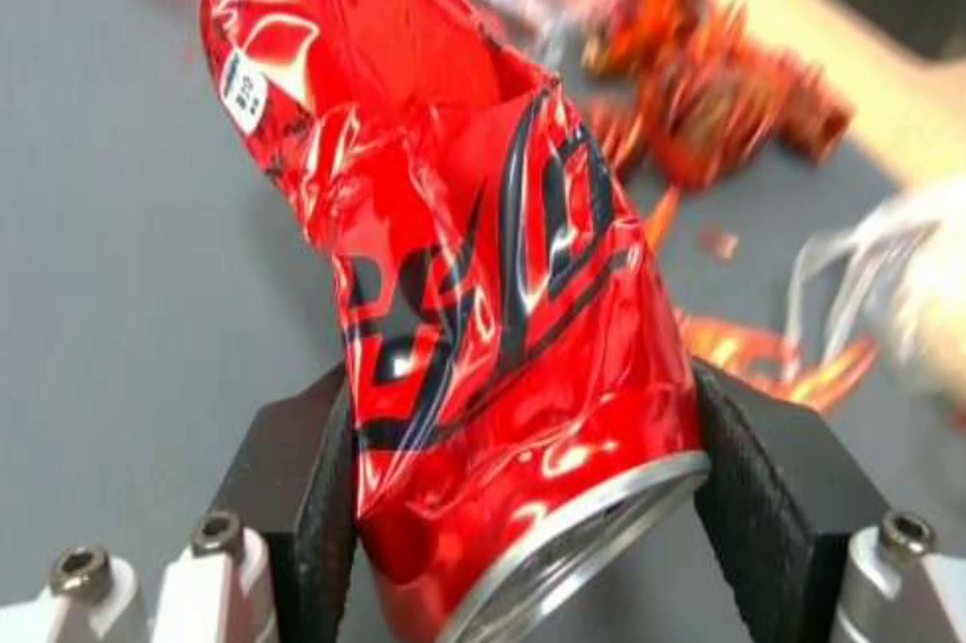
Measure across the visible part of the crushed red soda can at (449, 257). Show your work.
Real size ≈ 5.3 cm
Edges: (335, 295), (626, 201)
Size in the image = √((626 − 335)² + (295 − 201)²) = 306 px
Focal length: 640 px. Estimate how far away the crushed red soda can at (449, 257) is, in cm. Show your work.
Distance = focal length × real size / size in the image = 640 × 5.3 / 306 = 11.1 cm
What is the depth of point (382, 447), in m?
0.104
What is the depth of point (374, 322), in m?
0.108
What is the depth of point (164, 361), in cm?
17.1
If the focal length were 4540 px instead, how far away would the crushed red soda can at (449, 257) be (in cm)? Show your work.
Distance = focal length × real size / size in the image = 4540 × 5.3 / 306 = 78.6 cm
